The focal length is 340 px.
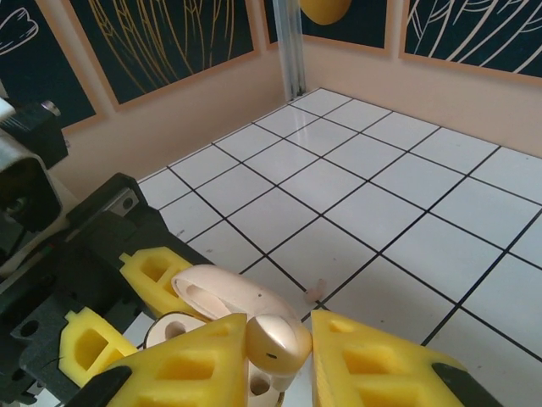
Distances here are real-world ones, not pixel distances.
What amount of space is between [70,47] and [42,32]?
38 mm

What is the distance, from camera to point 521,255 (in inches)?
14.73

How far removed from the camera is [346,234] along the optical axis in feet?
1.440

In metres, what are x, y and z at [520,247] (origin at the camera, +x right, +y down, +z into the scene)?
(0.288, 0.046, 0.382)

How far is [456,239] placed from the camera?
0.405 m

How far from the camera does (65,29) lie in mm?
507

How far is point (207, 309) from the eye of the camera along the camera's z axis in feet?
0.415

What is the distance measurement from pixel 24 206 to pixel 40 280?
4.0cm

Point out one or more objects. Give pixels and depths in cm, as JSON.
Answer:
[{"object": "earbud", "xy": [275, 338], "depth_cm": 8.3}]

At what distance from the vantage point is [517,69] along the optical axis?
1.492 feet

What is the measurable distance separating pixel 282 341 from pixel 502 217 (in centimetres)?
44.4

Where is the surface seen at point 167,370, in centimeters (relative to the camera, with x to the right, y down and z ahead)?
(-2.1, 3.3, 6.8)

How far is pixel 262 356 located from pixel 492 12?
557 millimetres

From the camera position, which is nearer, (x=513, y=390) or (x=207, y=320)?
(x=207, y=320)

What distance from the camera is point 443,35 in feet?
1.667

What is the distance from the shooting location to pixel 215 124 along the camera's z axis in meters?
0.741

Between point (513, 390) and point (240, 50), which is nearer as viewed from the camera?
point (513, 390)

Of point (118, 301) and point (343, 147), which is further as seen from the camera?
point (343, 147)
